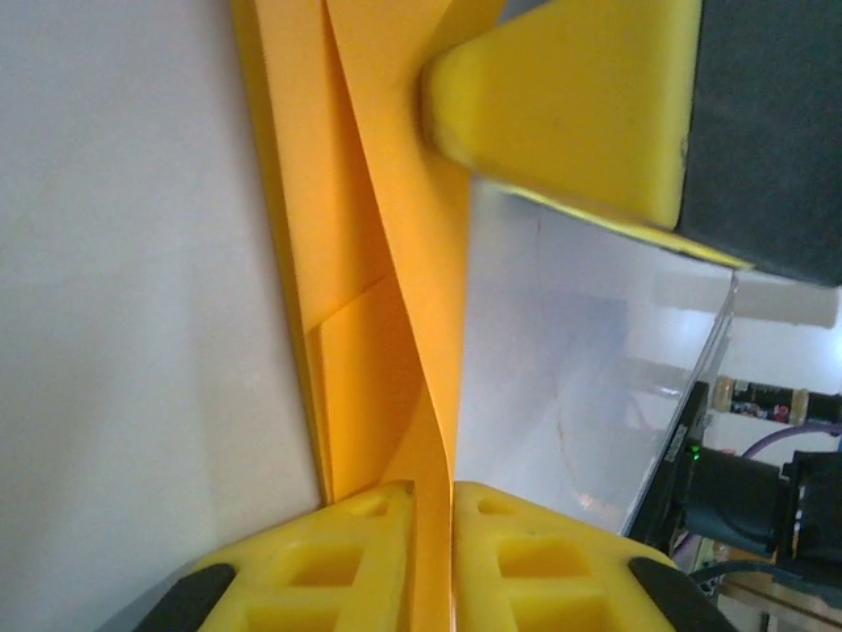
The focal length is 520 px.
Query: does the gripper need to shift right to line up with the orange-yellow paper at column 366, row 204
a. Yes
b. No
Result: b.
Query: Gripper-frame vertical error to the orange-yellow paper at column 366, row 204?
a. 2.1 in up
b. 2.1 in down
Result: a.
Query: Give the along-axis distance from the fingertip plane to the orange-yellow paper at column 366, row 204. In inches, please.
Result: 0.4 in
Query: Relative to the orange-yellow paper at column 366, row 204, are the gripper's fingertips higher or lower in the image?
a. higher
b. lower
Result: b.
